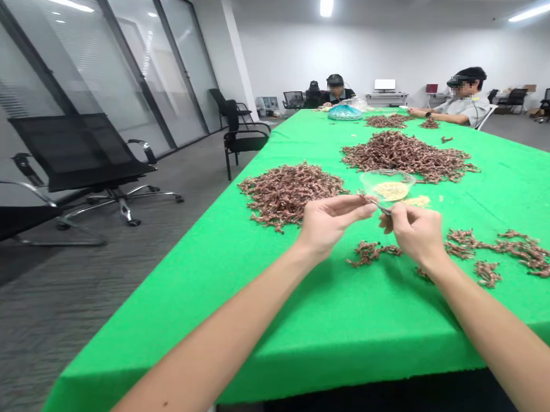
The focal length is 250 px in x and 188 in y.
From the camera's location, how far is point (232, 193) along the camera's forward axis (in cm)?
72.5

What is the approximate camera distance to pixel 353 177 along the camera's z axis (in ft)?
2.360

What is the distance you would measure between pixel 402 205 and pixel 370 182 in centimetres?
33.7

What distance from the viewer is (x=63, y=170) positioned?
244.4 centimetres

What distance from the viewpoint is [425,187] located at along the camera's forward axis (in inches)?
23.23

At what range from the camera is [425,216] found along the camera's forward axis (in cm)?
29.5

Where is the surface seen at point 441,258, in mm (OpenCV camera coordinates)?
(210, 93, 281)

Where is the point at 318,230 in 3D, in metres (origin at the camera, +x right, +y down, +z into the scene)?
(0.057, 0.043, 0.326)

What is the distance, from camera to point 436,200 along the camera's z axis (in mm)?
530

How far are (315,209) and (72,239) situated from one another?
233.1cm

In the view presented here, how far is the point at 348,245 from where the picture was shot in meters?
0.438

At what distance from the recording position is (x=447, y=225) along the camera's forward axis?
17.12 inches

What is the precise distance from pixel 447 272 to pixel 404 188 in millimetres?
362

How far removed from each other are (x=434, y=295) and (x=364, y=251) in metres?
0.133

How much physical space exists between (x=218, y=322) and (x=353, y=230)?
0.293 meters

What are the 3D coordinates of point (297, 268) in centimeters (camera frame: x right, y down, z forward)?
(3.0, 10.0, 32.0)

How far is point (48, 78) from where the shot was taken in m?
2.344

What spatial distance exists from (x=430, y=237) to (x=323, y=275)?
18.4 cm
